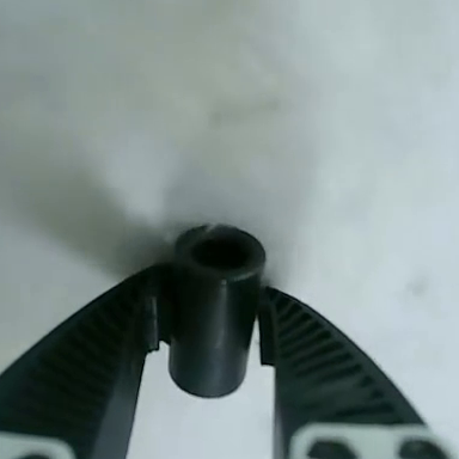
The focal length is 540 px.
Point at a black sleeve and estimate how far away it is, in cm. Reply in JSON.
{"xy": [216, 314], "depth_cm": 12.4}
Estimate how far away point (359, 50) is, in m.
0.114
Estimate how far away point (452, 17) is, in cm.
10.9
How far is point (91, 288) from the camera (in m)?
0.150
